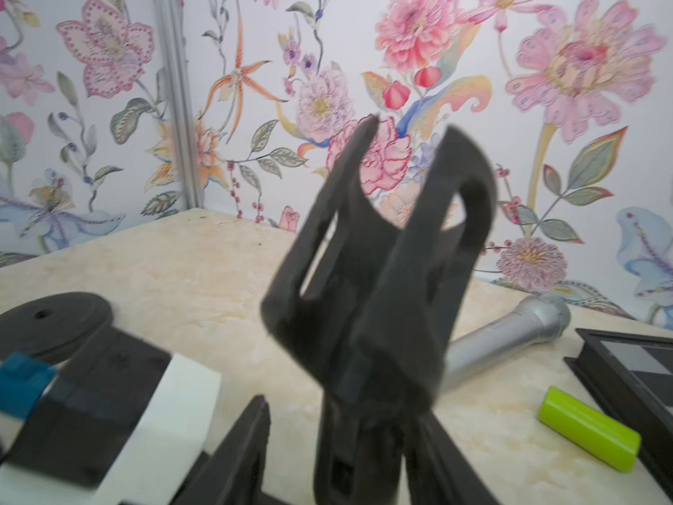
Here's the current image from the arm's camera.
Report the depth value at the flat black disc at [38, 320]. Measure in metres.
Answer:
Around 0.331 metres.
Would you say point [506, 39] lies more than 0.3 metres from where the camera is? Answer yes or no.
Answer:
Yes.
From this vantage point, how far off is point [424, 492] (metres)?
Answer:
Around 0.080 metres.
Can you tell how far point [410, 102] is from the camera (metres)?
Answer:
Around 0.477 metres.
